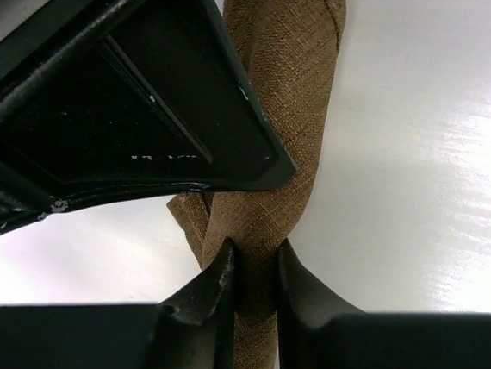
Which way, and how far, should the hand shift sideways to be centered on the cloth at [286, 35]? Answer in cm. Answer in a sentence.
The lateral offset of the cloth at [286, 35] from the gripper fingertips is 1.1 cm right.

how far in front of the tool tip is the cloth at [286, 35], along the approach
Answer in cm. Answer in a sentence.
The approach-axis offset between the TCP and the cloth at [286, 35] is 4.3 cm.

